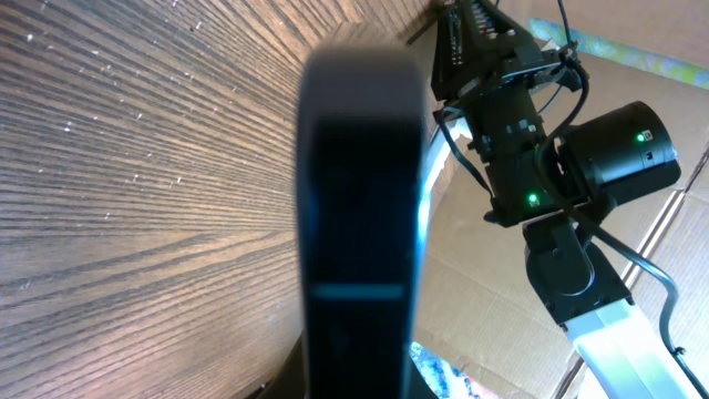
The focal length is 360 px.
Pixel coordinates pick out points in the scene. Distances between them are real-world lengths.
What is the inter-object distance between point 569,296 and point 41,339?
32.7 cm

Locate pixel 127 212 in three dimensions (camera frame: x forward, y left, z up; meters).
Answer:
(0.156, 0.099, -0.005)

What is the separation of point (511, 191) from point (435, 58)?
142 millimetres

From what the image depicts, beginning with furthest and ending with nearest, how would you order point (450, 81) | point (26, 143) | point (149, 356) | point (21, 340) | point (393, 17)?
1. point (450, 81)
2. point (393, 17)
3. point (149, 356)
4. point (21, 340)
5. point (26, 143)

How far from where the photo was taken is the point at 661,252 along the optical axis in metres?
0.765

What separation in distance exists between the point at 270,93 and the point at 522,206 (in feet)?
0.709

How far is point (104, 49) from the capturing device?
0.120 meters

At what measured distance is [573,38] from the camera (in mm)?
824

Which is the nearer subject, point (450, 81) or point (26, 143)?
point (26, 143)

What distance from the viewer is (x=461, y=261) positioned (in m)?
0.909

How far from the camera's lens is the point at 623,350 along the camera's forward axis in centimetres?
27.7

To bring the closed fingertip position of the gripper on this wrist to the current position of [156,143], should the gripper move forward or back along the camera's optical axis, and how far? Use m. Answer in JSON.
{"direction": "forward", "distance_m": 0.057}

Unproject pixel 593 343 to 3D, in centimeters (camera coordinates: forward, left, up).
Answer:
(28.1, -18.8, -11.3)

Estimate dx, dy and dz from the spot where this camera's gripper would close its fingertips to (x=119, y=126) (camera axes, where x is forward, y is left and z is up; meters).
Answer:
(0.040, 0.089, 0.061)

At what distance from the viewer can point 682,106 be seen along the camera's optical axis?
764 millimetres

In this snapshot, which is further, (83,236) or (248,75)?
(248,75)

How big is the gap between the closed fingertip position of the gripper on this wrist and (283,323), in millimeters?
300

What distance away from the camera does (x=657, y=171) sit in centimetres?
26.5

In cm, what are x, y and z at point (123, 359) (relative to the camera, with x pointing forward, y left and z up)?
(19.5, 12.7, -8.7)

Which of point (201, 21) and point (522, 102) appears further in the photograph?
point (522, 102)

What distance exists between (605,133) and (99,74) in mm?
318

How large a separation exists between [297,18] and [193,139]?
0.084 m

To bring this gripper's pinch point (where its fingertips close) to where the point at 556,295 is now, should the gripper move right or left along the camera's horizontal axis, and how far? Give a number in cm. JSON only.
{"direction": "right", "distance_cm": 16.0}

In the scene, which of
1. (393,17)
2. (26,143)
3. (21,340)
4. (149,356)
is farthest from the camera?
(393,17)

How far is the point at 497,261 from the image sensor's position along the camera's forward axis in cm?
87.8

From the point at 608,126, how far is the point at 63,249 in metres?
0.345

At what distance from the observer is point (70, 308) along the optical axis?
6.03 inches
